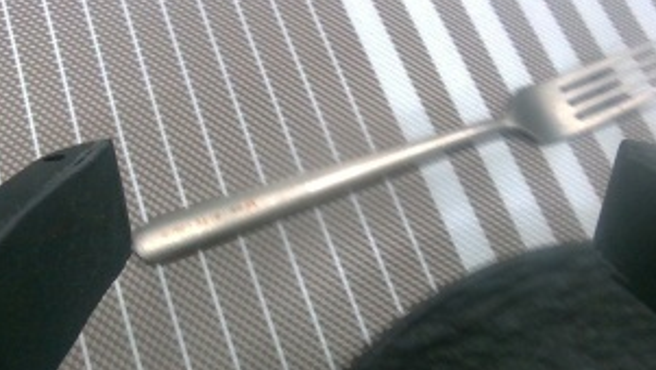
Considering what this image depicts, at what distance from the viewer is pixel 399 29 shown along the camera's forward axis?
18.0cm

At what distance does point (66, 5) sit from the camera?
0.559 ft

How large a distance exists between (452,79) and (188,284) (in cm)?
11.6

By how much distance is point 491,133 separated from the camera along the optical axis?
168 mm

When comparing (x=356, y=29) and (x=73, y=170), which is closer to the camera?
(x=73, y=170)

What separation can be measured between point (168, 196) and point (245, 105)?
0.040 metres

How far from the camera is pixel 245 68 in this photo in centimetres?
16.8

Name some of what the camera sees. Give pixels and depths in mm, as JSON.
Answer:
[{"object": "fork", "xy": [395, 162], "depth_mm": 161}]

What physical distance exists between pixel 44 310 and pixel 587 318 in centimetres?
13.0

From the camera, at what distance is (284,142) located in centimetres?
16.0

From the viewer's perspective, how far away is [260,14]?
0.177 meters

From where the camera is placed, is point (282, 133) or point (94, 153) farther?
point (282, 133)

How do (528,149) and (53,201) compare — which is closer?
(53,201)

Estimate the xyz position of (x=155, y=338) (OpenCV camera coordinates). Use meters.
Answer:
(-0.050, 0.045, 0.136)

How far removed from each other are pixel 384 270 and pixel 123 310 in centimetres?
7.9

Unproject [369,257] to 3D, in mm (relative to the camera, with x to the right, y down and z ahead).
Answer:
(13, 23, 149)

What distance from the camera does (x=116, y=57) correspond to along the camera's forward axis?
0.165 meters

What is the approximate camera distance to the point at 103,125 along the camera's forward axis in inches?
6.15
